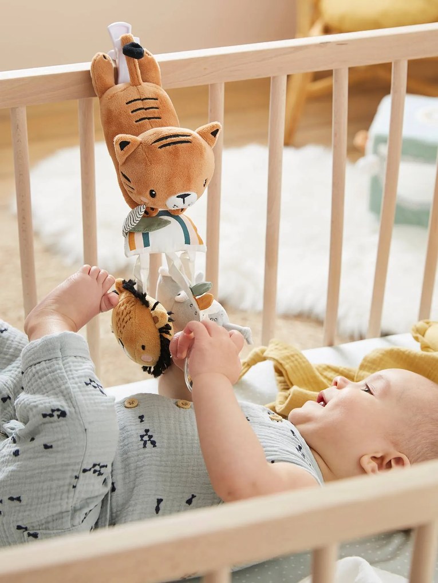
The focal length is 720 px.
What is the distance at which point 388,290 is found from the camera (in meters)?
1.81

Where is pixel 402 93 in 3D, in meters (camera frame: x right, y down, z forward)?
(0.27, -0.29, 1.06)

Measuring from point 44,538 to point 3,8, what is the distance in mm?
2340

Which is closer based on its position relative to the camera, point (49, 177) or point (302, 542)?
point (302, 542)

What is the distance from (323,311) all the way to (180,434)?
1037mm

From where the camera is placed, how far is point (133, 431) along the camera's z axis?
834 millimetres

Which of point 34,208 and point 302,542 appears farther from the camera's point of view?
point 34,208

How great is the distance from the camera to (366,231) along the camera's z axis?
2.08m

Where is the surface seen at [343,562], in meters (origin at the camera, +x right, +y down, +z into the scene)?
(0.12, 0.27, 0.72)

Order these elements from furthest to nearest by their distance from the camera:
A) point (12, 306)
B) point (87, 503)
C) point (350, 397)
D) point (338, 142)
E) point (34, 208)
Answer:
point (34, 208)
point (12, 306)
point (338, 142)
point (350, 397)
point (87, 503)

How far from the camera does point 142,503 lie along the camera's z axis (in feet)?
2.51

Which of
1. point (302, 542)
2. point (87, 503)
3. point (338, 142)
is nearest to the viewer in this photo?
point (302, 542)

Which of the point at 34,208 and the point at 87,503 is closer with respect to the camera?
the point at 87,503

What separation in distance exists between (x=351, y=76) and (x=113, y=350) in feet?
5.39

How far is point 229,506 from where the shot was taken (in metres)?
0.40

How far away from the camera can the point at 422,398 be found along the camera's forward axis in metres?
0.89

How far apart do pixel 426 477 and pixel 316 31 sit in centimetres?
225

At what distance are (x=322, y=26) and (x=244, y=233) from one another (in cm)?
85

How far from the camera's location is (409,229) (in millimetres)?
2051

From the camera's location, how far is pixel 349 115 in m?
2.86

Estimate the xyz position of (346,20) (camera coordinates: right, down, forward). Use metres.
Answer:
(0.41, -0.89, 2.34)

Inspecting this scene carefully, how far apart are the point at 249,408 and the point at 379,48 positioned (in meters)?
0.54

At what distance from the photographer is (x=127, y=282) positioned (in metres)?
0.84
